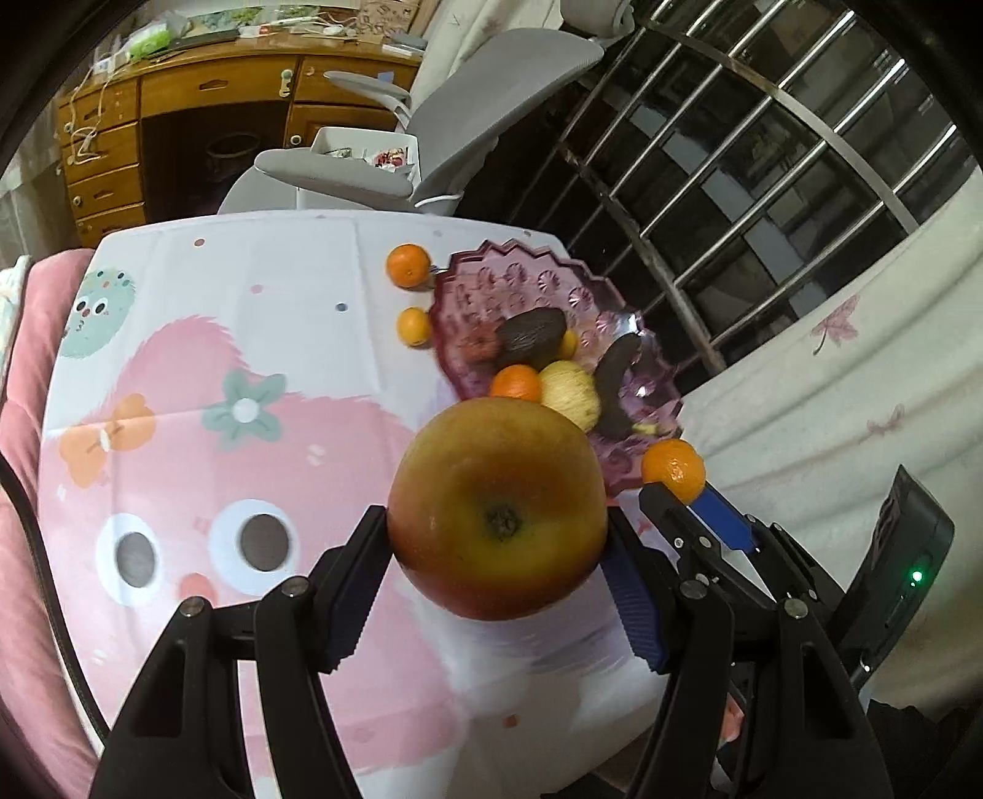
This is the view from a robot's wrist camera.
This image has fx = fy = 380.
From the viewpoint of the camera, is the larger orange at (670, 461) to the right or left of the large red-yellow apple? right
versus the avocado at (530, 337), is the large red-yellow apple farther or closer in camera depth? closer
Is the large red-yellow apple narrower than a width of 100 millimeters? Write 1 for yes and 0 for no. 1
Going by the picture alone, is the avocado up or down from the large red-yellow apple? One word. up
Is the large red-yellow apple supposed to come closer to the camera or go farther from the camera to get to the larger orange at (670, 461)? farther
